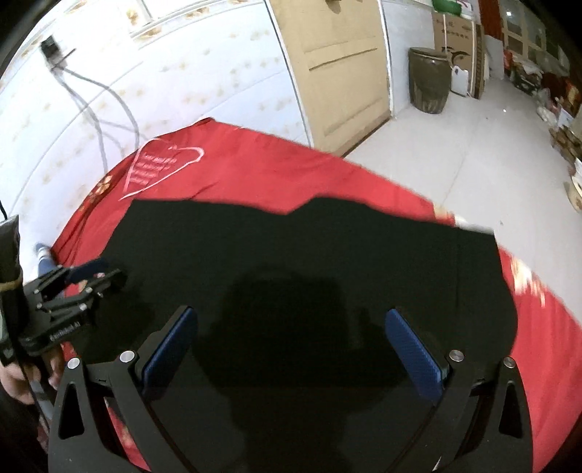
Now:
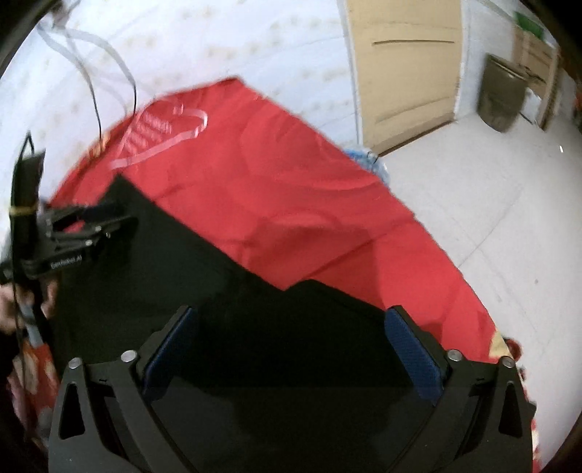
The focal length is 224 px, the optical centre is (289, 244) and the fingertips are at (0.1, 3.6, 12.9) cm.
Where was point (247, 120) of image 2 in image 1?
[238, 143]
